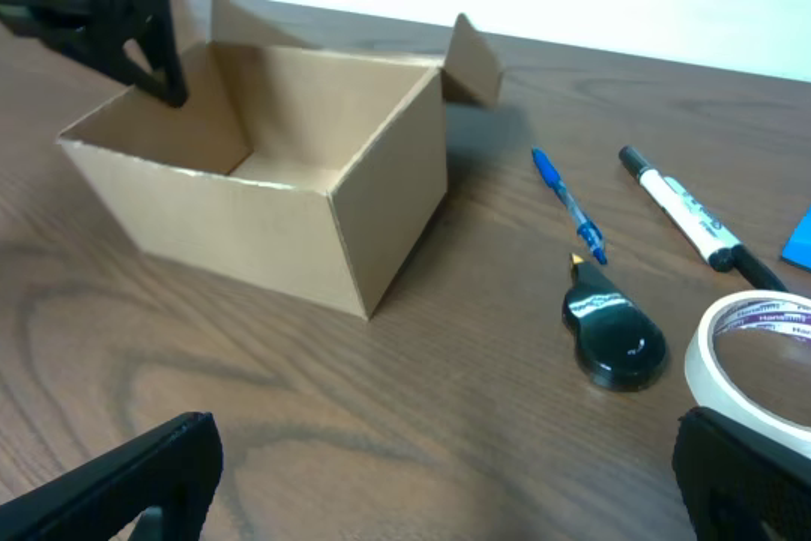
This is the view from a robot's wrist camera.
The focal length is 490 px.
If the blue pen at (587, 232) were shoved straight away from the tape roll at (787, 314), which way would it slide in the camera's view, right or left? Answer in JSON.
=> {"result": "left"}
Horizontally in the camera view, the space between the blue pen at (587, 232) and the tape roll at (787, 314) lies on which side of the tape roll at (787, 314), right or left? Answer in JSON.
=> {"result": "left"}
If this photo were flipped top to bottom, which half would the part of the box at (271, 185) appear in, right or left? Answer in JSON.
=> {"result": "left"}
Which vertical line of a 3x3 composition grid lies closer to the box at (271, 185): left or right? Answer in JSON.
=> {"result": "left"}
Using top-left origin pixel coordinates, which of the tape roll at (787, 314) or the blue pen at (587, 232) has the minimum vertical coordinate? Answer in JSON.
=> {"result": "the blue pen"}
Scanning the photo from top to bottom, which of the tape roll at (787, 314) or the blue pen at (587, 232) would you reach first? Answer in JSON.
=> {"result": "the blue pen"}
